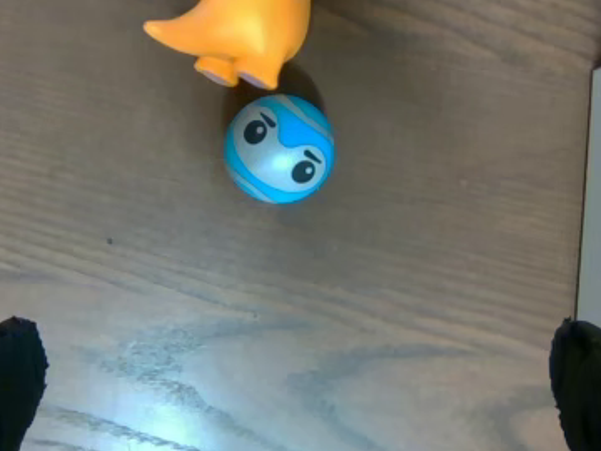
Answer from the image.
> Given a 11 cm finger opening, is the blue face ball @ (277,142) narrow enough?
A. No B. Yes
B.
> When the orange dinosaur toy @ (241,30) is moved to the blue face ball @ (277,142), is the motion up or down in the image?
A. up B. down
B.
